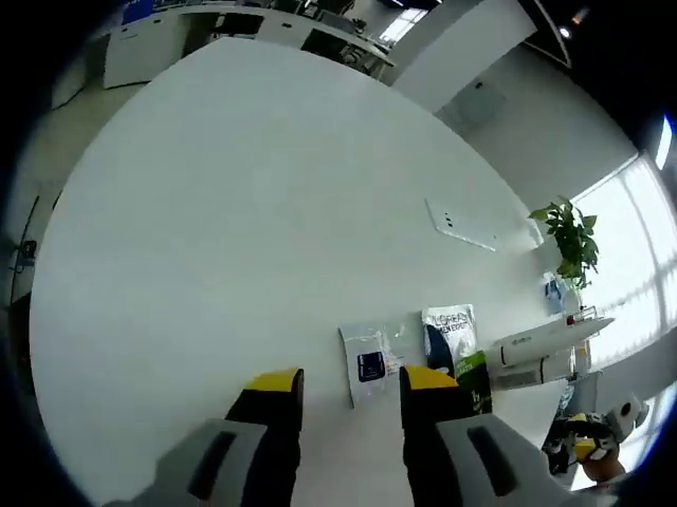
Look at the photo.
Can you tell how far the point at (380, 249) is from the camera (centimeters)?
21.3cm
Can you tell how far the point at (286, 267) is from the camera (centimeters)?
15.8cm
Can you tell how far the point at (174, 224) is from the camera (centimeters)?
12.3cm
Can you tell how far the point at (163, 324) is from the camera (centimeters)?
9.9cm
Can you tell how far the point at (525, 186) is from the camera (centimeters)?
173.0cm
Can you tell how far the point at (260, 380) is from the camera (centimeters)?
8.8cm
